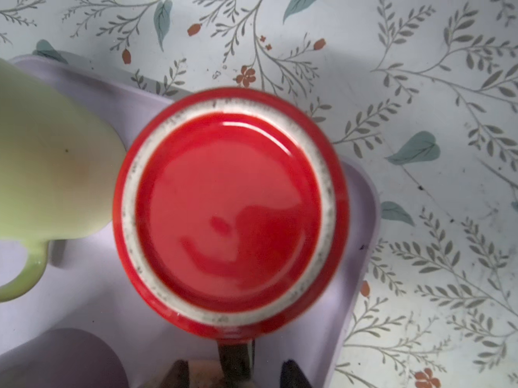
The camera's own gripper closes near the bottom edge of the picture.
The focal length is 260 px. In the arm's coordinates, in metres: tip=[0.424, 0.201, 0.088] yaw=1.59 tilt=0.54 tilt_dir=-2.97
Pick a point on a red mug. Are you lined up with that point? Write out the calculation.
Red mug: at (231, 206)
Going straight down, the gripper lands at: (243, 316)
Offset right in the image ≈ 0.001 m
Offset up in the image ≈ 0.056 m
Image right, in the arm's axes = (cos(yaw), sin(yaw)) = (cos(1.59), sin(1.59)) = (-0.019, 1.000)
Image up, in the arm's axes = (-sin(yaw), cos(yaw)) = (-1.000, -0.019)
Move = offset right × image right + offset up × image up = 0.001 × (-0.019, 1.000) + 0.056 × (-1.000, -0.019) = (-0.056, 0.000) m
Target = tip + move = (0.424, 0.201) + (-0.056, 0.000) = (0.368, 0.201) m
Length of the move = √((-0.056)² + 0.000²) = 0.056 m
Lined up (within 0.02 m)? 0.056 ≥ 0.02, so no
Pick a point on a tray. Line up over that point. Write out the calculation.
Tray: at (84, 295)
Going straight down, the gripper lands at: (243, 316)
Offset right in the image ≈ -0.109 m
Offset up in the image ≈ 0.012 m
Image right, in the arm's axes = (cos(yaw), sin(yaw)) = (cos(1.59), sin(1.59)) = (-0.019, 1.000)
Image up, in the arm's axes = (-sin(yaw), cos(yaw)) = (-1.000, -0.019)
Move = offset right × image right + offset up × image up = -0.109 × (-0.019, 1.000) + 0.012 × (-1.000, -0.019) = (-0.010, -0.109) m
Target = tip + move = (0.424, 0.201) + (-0.010, -0.109) = (0.414, 0.092) m
Length of the move = √((-0.010)² + (-0.109)²) = 0.109 m
Lined up to begin with (within 0.02 m)? 0.109 ≥ 0.02, so no
